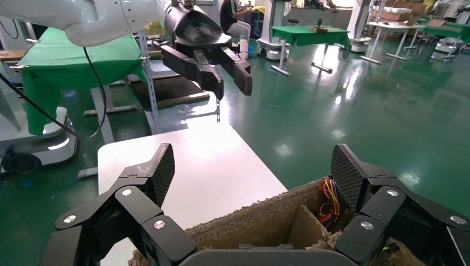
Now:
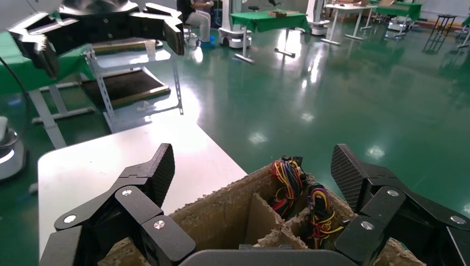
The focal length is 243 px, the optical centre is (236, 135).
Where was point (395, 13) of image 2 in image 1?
[444, 34]
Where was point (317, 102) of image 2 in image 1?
[352, 121]
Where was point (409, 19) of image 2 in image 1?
[461, 41]
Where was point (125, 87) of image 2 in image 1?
[169, 90]
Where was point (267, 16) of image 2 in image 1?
[307, 31]
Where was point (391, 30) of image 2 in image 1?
[438, 52]
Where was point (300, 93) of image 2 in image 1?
[333, 109]
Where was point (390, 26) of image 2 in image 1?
[437, 48]
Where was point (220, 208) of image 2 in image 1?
[270, 214]
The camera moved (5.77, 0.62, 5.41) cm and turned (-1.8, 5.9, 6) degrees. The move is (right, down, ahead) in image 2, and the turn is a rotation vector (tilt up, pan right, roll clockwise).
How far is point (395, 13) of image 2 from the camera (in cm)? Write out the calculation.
Same point in image 1: (444, 34)
Lens distortion: small
With the camera's turn undone = (444, 34) rotated by (1.8, -5.9, -6) degrees = (396, 14)
Disparity in x = 396 - 395 = 1 px, too small to triangulate
Depth by eye: about 545.0 cm
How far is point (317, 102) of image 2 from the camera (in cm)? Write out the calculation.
Same point in image 1: (352, 121)
Lens distortion: small
With the camera's turn undone = (352, 121) rotated by (1.8, -5.9, -6) degrees = (321, 104)
Disparity in x = 321 - 317 = 4 px, too small to triangulate
Depth by eye: about 262.1 cm
